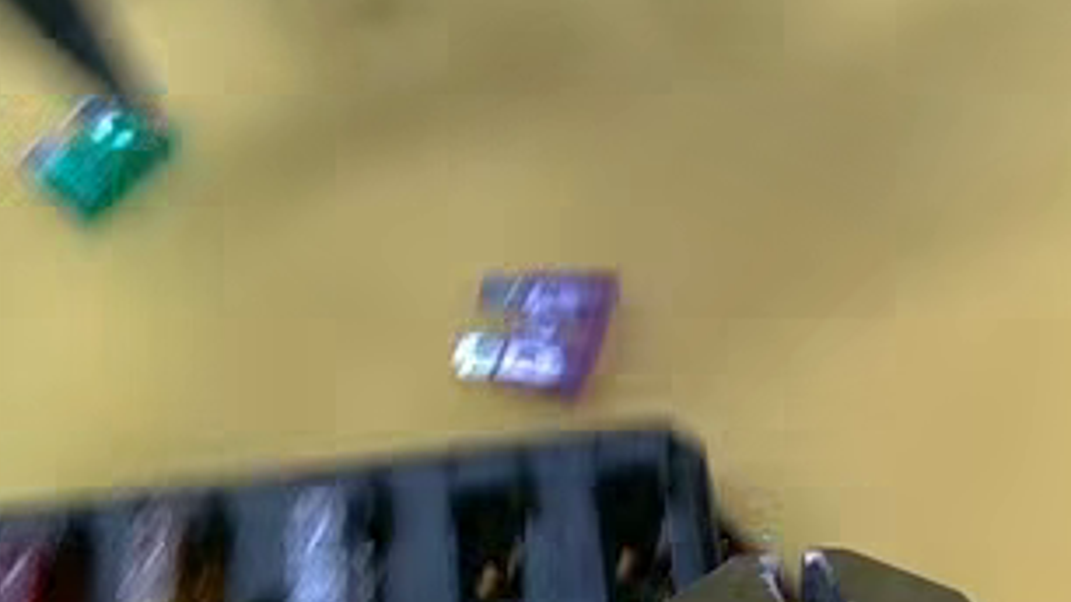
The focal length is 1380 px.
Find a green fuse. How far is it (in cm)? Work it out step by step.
Pixel: (106, 145)
Edge pixels: (69, 119), (133, 188)
Span in pixels = sqrt((133 - 69)^2 + (188 - 119)^2) = 94 px
True span ≈ 1.3 cm
Depth = focal length * true span / span in pixels = 1380 * 1.3 / 94 = 19.1 cm
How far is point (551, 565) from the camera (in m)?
0.132
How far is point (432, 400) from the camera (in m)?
0.168
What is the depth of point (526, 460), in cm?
13.7
